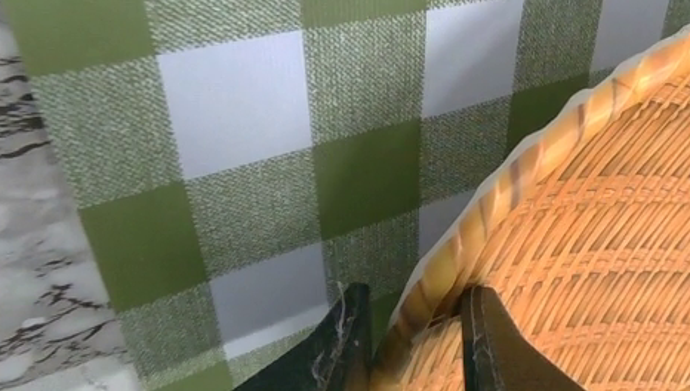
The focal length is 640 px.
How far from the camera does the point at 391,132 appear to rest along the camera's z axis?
0.142m

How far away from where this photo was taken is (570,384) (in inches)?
3.27

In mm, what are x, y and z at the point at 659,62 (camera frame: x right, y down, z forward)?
(65, -28, 125)

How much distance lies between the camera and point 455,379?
16.5cm

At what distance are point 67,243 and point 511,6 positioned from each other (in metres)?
0.100

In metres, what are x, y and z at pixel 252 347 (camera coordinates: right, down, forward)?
(-0.021, 0.036, 0.156)

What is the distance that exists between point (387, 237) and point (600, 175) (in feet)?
0.183

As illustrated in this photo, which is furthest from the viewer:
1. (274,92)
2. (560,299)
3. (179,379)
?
(560,299)

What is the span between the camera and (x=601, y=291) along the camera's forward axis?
178 millimetres

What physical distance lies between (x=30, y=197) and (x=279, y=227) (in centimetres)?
4.6

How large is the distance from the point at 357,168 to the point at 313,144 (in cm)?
1.3

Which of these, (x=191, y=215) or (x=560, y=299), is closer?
(x=191, y=215)

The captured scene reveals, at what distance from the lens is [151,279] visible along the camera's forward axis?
5.32 inches

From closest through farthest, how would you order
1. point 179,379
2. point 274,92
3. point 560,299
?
point 274,92 → point 179,379 → point 560,299

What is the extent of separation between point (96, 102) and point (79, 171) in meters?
0.013

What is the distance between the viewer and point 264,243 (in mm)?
142

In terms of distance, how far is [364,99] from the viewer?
0.134m

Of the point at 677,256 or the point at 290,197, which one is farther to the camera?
the point at 677,256

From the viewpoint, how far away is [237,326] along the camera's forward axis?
151 millimetres

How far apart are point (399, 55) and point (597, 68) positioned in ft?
0.202

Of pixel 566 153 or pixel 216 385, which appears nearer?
pixel 566 153

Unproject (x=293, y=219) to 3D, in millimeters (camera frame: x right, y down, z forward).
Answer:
(-10, 5, 142)

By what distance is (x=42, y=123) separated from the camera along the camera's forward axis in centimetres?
11.2
